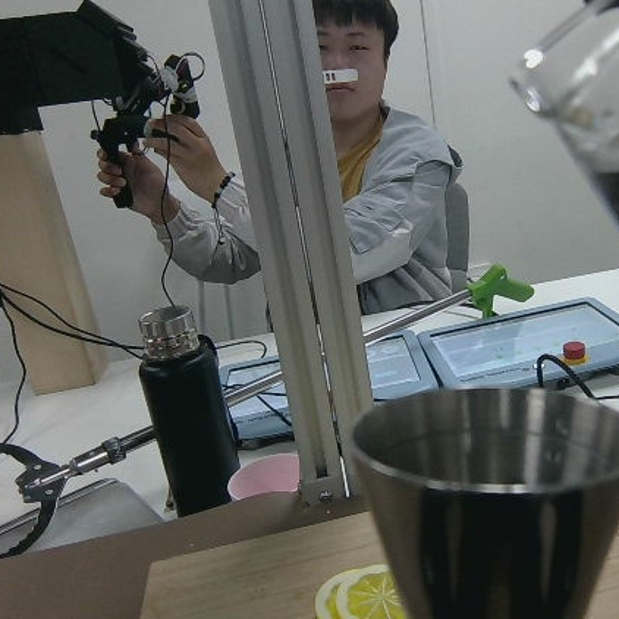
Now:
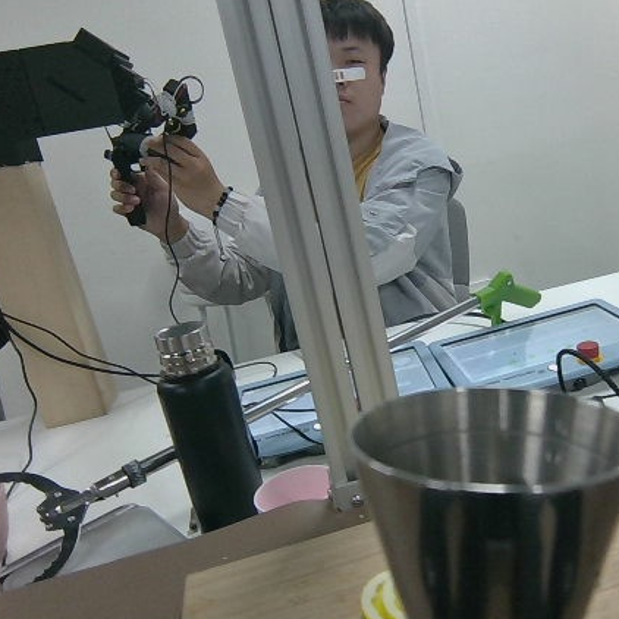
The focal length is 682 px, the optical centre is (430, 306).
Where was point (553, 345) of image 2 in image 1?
[541, 342]
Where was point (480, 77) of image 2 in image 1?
[492, 61]
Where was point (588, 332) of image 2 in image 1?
[577, 331]
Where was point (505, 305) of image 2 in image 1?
[497, 299]
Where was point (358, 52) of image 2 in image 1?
[362, 37]
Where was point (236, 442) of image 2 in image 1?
[214, 427]
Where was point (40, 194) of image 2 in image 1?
[38, 163]
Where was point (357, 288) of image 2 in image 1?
[336, 287]
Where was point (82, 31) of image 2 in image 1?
[86, 1]
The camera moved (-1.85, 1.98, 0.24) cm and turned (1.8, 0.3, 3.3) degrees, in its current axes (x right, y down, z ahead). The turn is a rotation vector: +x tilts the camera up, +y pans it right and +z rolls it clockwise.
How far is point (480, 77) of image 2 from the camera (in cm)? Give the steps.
Match in image 1: (492, 61)
Lens distortion: small
Without the rotation = (492, 61) rotated by (-1.8, -0.3, -3.3) degrees = (474, 82)
Disparity in x = 474 - 480 = -6 px, too small to triangulate
Depth by eye: about 241.9 cm
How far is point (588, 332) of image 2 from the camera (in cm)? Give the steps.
Match in image 1: (577, 331)
Lens distortion: small
Without the rotation = (577, 331) rotated by (-1.8, -0.3, -3.3) degrees = (575, 344)
Disparity in x = 575 - 588 = -13 px
Pixels from centre = 575 - 430 = 145 px
Depth = (focal length * move right - pixels from centre * move ahead) / disparity = (682 * (-1.85) - 145 * 0.24) / (-13) = (-1261.7 - 34.8) / (-13) = -1296.5 / (-13) = 99.7 cm
